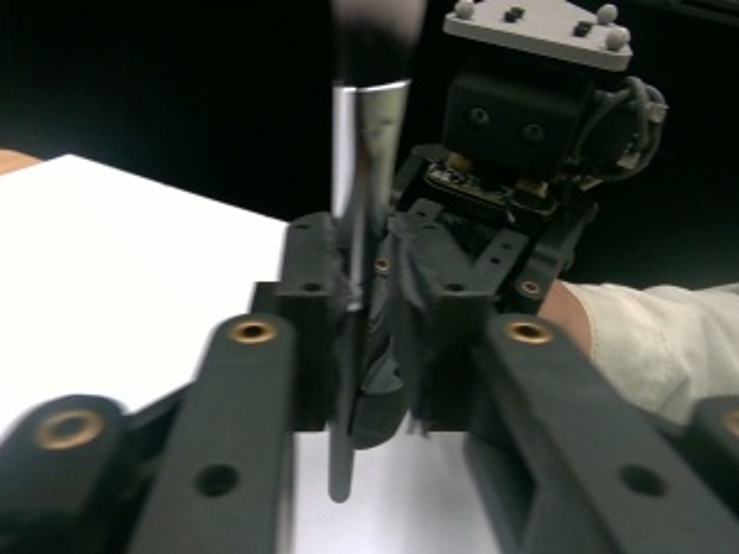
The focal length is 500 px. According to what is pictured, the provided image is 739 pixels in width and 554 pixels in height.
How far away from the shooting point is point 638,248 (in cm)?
92.7

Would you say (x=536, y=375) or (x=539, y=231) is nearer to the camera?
(x=536, y=375)

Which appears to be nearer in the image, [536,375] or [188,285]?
[536,375]

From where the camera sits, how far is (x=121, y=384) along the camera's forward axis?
0.942ft

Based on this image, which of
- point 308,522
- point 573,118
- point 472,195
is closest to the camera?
point 573,118

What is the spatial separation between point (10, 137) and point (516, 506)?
147.0cm

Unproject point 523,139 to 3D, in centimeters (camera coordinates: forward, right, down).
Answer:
(17.9, 5.3, -4.8)

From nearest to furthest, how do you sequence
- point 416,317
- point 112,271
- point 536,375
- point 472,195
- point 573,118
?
point 536,375 < point 416,317 < point 573,118 < point 472,195 < point 112,271

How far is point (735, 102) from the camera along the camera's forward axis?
0.812 m

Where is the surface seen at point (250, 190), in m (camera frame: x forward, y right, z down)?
(1.003, -0.243, -0.176)

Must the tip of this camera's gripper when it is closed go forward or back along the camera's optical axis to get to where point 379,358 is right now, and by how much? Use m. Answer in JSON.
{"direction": "forward", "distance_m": 0.023}

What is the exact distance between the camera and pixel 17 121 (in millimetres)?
1140

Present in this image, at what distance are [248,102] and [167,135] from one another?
0.210 meters

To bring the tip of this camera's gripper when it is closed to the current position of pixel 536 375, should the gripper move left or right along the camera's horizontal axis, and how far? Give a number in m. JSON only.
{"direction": "right", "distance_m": 0.026}

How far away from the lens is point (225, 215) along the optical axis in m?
0.523

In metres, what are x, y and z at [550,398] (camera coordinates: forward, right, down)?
(0.062, 0.022, 0.015)

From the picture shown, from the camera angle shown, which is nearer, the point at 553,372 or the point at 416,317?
the point at 553,372

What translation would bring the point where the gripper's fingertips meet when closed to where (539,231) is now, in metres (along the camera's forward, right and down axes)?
(0.076, 0.065, -0.011)

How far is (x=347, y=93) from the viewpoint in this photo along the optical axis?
88 millimetres

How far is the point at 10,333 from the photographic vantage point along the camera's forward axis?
0.295 metres

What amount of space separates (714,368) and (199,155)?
950mm

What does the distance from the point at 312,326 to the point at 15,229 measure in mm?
426

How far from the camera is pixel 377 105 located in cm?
8.8

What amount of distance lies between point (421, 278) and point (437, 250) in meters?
0.011

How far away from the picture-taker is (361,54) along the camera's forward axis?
3.27 inches

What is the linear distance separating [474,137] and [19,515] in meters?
0.178

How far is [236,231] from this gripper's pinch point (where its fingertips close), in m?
0.411
